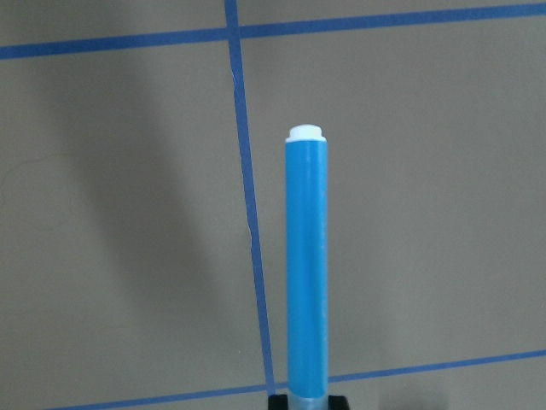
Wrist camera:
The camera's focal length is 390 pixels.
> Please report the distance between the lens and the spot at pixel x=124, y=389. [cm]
approximately 46.2 cm
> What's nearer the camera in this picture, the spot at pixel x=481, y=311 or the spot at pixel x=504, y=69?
the spot at pixel x=504, y=69
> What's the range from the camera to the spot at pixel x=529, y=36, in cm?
approximately 34.8 cm
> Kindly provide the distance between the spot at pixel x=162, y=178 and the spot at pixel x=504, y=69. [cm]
approximately 33.0 cm
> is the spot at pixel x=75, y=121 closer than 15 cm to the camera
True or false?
false
